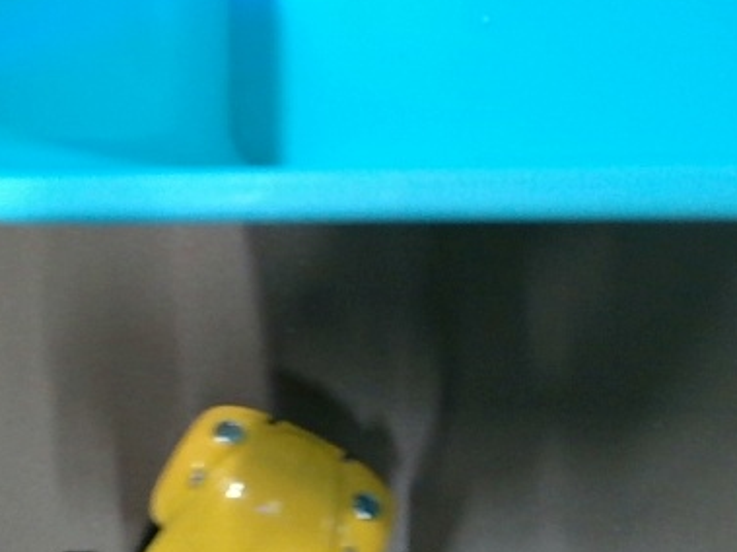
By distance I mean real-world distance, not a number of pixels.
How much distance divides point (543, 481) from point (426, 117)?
0.082 meters

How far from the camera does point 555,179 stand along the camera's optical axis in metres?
0.074

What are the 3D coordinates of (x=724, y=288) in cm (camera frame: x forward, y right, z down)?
(16.1, 7.3, 0.3)

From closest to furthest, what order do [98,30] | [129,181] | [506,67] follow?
1. [129,181]
2. [98,30]
3. [506,67]

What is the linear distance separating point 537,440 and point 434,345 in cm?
3.0

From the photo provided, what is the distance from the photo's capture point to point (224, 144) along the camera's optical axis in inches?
6.02

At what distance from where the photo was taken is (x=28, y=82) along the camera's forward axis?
92 mm

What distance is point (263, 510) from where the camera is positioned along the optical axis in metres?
0.137

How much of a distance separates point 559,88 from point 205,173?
4.11 inches

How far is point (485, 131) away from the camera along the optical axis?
160 millimetres

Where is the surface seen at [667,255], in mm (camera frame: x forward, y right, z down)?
(161, 61, -4)

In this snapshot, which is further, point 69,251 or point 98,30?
point 69,251

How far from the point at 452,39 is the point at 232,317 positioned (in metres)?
0.075

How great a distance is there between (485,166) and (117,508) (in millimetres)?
113

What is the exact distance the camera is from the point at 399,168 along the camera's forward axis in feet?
0.528

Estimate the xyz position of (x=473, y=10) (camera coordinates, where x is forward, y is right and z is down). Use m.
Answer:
(0.158, 0.021, -0.054)

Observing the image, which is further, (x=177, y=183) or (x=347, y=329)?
(x=347, y=329)

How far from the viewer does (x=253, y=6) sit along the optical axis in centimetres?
15.8

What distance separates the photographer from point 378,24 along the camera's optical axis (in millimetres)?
160

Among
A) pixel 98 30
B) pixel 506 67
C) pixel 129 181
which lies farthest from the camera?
pixel 506 67

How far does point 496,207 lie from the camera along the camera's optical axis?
7.4cm

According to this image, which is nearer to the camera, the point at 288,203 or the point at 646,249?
the point at 288,203

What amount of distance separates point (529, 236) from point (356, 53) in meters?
0.053
